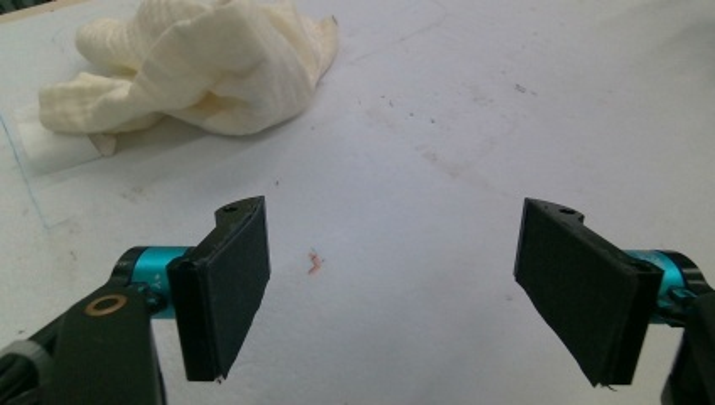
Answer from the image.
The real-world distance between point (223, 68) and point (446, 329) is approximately sixteen centimetres.
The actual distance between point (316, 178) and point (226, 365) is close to fourteen centimetres.
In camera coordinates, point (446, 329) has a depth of fifteen centimetres.
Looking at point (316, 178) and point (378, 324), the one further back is point (316, 178).
